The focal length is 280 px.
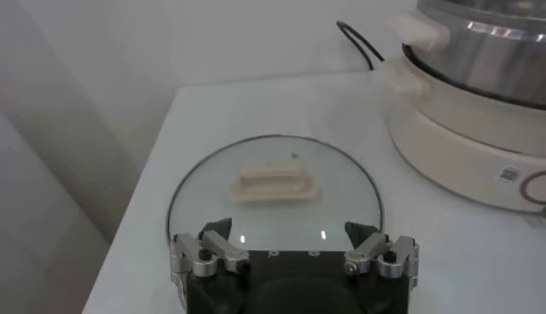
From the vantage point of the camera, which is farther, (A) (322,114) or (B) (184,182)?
(A) (322,114)

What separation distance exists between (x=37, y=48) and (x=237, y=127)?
441mm

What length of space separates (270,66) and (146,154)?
0.401 meters

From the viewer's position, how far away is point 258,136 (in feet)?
1.575

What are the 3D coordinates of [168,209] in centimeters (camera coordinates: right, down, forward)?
(-14.2, 6.9, 37.6)

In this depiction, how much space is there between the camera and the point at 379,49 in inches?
24.21

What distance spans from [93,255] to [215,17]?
0.628 meters

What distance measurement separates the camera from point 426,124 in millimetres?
360

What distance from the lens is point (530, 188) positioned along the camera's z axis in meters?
0.314

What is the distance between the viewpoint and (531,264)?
300 millimetres

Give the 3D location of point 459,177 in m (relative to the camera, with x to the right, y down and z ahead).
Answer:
(0.232, 0.024, 0.350)

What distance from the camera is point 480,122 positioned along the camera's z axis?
30.1cm

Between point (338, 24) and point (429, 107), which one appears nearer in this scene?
point (429, 107)

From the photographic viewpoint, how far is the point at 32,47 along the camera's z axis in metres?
0.552

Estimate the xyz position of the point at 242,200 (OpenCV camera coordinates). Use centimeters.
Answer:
(-3.9, 5.1, 34.3)

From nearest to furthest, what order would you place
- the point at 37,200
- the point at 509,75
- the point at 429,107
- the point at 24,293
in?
the point at 509,75 → the point at 429,107 → the point at 24,293 → the point at 37,200

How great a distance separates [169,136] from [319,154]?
268 mm

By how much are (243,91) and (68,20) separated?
355 mm

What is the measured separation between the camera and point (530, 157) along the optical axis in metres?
0.297

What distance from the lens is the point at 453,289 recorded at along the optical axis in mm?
287

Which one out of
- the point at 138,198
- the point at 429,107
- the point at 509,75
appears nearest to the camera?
the point at 509,75

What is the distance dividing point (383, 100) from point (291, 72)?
21.2cm
